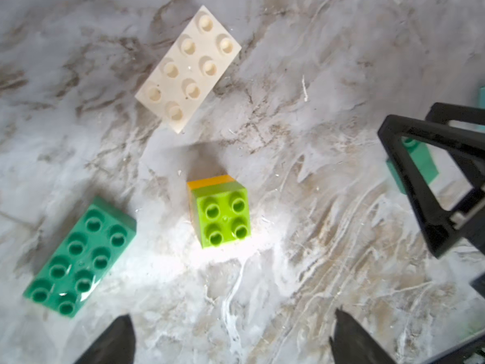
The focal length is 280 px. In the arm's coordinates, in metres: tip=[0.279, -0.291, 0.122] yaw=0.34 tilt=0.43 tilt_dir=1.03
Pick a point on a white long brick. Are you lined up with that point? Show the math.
White long brick: at (188, 68)
Spot straight below the gripper: (181, 215)
Offset right in the image ~ 0.004 m
Offset up in the image ~ 0.092 m
Image right, in the arm's axes = (cos(yaw), sin(yaw)) = (cos(0.34), sin(0.34)) = (0.943, 0.333)
Image up, in the arm's axes = (-sin(yaw), cos(yaw)) = (-0.333, 0.943)
Move = offset right * image right + offset up * image up = 0.004 * (0.943, 0.333) + 0.092 * (-0.333, 0.943) = (-0.027, 0.088) m
Goal = tip + move = (0.279, -0.291) + (-0.027, 0.088) = (0.252, -0.203) m
Distance to move = sqrt((-0.027)**2 + 0.088**2) = 0.092 m
Lined up (within 0.02 m)? 0.092 >= 0.02, so no
